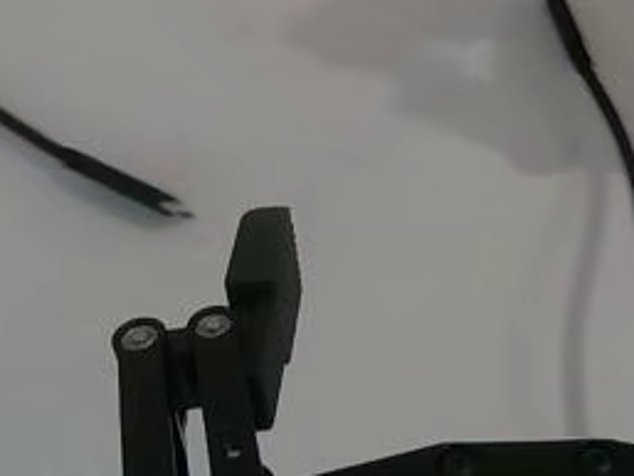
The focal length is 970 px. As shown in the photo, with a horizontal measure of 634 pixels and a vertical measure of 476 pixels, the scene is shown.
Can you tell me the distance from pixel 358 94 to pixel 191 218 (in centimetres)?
6.6

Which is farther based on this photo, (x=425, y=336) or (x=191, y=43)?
(x=191, y=43)

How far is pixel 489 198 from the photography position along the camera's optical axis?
28.6 cm

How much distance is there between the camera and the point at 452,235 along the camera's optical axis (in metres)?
0.28

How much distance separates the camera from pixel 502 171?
29.1 cm

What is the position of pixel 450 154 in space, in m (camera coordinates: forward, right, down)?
(0.295, 0.041, -0.026)

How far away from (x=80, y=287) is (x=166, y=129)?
56 mm

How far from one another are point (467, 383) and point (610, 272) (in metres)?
0.06

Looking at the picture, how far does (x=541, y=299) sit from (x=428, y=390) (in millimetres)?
42

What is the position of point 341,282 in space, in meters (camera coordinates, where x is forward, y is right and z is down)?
(0.274, 0.008, 0.012)

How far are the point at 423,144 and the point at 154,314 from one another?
93 millimetres

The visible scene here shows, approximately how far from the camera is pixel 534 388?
255 mm

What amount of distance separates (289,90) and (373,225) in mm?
58

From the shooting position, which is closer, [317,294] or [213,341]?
[213,341]

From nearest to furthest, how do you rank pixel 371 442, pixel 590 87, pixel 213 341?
pixel 213 341 → pixel 371 442 → pixel 590 87

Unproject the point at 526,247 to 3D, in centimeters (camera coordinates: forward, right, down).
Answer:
(27.7, 6.1, 0.3)

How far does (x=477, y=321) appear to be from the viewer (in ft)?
0.87

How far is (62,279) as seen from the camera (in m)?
0.28

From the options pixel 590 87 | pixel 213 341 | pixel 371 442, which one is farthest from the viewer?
pixel 590 87

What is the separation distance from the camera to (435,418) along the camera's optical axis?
0.25 meters

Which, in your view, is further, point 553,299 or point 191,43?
point 191,43

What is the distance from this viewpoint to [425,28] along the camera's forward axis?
0.32 meters

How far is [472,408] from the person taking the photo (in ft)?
0.83
